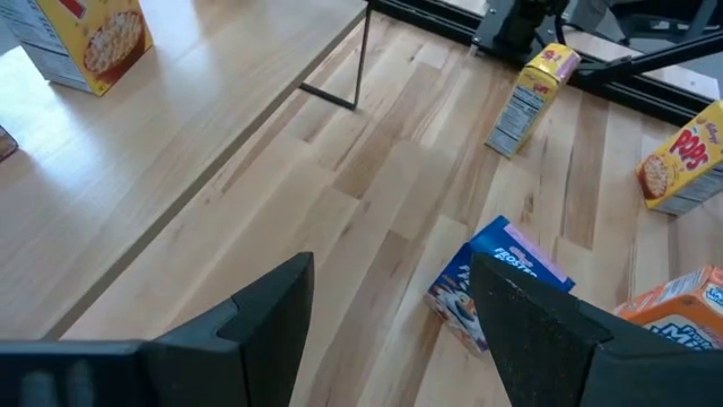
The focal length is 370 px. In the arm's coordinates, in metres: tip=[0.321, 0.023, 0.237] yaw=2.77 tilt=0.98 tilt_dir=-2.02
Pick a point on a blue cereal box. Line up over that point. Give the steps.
Blue cereal box: at (498, 241)
Where the gripper would land: (342, 401)
Gap right in the picture ≈ 0.103 m
Gap up in the picture ≈ 0.088 m
Picture right, in the arm's axes = (cos(yaw), sin(yaw)) = (cos(2.77), sin(2.77)) = (-0.932, 0.363)
Picture up, in the arm's axes = (-sin(yaw), cos(yaw)) = (-0.363, -0.932)
Move = gap right · picture right + gap up · picture up = 0.103 · (-0.932, 0.363) + 0.088 · (-0.363, -0.932) = (-0.128, -0.045) m
New position = tip + move = (0.321, 0.023) + (-0.128, -0.045) = (0.193, -0.022) m
Distance to move = √((-0.128)² + (-0.045)²) = 0.136 m
Lined up to begin with (within 0.02 m)? 0.136 ≥ 0.02, so no
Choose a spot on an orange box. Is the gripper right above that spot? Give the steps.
Orange box: at (676, 310)
Where the gripper would land: (342, 401)
Gap right in the picture ≈ 0.252 m
Gap up in the picture ≈ 0.052 m
Picture right, in the arm's axes = (cos(yaw), sin(yaw)) = (cos(2.77), sin(2.77)) = (-0.932, 0.363)
Picture up, in the arm's axes = (-sin(yaw), cos(yaw)) = (-0.363, -0.932)
Move = gap right · picture right + gap up · picture up = 0.252 · (-0.932, 0.363) + 0.052 · (-0.363, -0.932) = (-0.254, 0.043) m
New position = tip + move = (0.321, 0.023) + (-0.254, 0.043) = (0.067, 0.066) m
Distance to move = √((-0.254)² + 0.043²) = 0.258 m
Lined up (within 0.02 m)? 0.258 ≥ 0.02, so no
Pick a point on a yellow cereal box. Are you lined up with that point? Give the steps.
Yellow cereal box: at (84, 37)
Where the gripper would land: (342, 401)
Gap right in the picture ≈ -0.190 m
Gap up in the picture ≈ 0.182 m
Picture right, in the arm's axes = (cos(yaw), sin(yaw)) = (cos(2.77), sin(2.77)) = (-0.932, 0.363)
Picture up, in the arm's axes = (-sin(yaw), cos(yaw)) = (-0.363, -0.932)
Move = gap right · picture right + gap up · picture up = -0.190 · (-0.932, 0.363) + 0.182 · (-0.363, -0.932) = (0.111, -0.239) m
New position = tip + move = (0.321, 0.023) + (0.111, -0.239) = (0.432, -0.216) m
Distance to move = √(0.111² + (-0.239)²) = 0.264 m
Lined up (within 0.02 m)? 0.264 ≥ 0.02, so no
